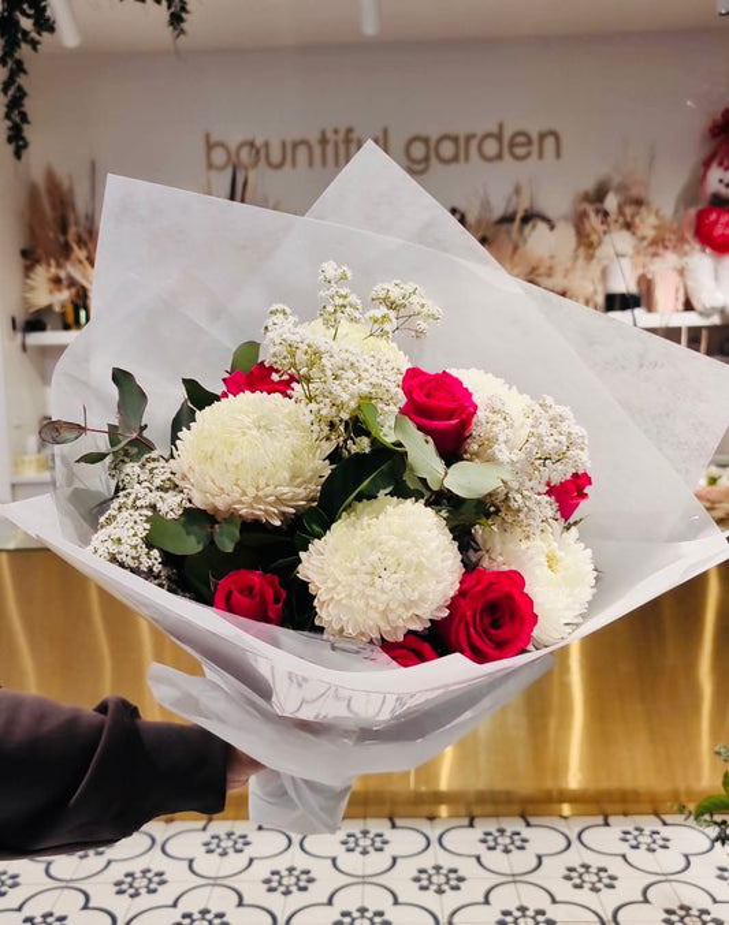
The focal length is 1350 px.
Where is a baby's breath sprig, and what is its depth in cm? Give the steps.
Pixel: (401, 310)
Edges: (367, 312), (442, 313)
Span in pixels = sqrt((442 - 367)**2 + (313 - 312)**2) = 75 px
Real span ~ 6.0 cm
Depth = focal length * real span / span in pixels = 1350 * 6.0 / 75 = 108.0 cm
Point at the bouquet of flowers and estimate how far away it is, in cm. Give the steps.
Pixel: (356, 491)
Edges: (44, 429), (586, 548)
Span in pixels = sqrt((586 - 44)**2 + (548 - 429)**2) = 555 px
Real span ~ 42.2 cm
Depth = focal length * real span / span in pixels = 1350 * 42.2 / 555 = 102.6 cm
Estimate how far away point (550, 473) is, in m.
1.010
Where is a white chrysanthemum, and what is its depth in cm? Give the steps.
Pixel: (382, 570)
Edges: (316, 600), (452, 539)
Span in pixels = sqrt((452 - 316)**2 + (600 - 539)**2) = 149 px
Real span ~ 10.8 cm
Depth = focal length * real span / span in pixels = 1350 * 10.8 / 149 = 97.9 cm
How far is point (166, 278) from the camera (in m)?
1.163
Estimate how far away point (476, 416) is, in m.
1.042
